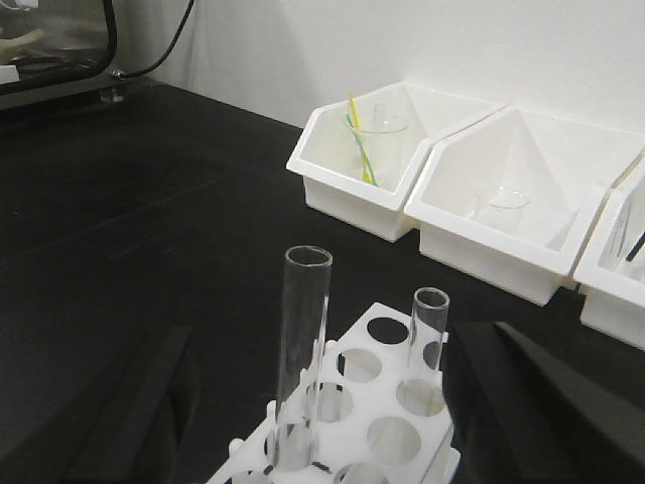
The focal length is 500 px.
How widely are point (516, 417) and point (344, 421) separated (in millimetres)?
163

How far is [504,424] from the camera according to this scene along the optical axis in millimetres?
78

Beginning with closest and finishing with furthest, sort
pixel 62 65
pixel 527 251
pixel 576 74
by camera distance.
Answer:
pixel 527 251, pixel 576 74, pixel 62 65

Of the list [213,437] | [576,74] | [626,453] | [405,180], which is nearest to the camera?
[626,453]

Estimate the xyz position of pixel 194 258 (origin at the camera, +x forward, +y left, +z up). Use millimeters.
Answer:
(547, 141, -35)

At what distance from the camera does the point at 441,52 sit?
67.1 centimetres

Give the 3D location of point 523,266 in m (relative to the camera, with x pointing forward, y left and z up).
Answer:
(0.454, -0.181, -0.036)

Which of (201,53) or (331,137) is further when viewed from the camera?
(201,53)

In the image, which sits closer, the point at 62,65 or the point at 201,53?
the point at 62,65

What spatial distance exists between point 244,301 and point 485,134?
325 mm

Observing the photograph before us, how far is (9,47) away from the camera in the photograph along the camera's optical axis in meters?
0.805

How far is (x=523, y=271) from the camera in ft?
1.503

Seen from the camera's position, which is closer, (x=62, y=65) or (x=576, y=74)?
(x=576, y=74)

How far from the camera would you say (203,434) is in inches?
13.85

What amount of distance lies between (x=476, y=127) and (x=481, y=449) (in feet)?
1.694

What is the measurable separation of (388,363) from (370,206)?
0.308 m

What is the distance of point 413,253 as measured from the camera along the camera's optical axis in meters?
0.552

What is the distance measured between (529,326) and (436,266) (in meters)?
0.113

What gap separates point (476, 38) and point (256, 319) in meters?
0.446

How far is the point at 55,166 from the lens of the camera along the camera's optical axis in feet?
2.436

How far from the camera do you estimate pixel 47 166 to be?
2.431 ft

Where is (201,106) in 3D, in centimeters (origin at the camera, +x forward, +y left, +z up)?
(102.4, 24.9, 24.6)

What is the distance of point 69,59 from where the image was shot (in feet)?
2.877
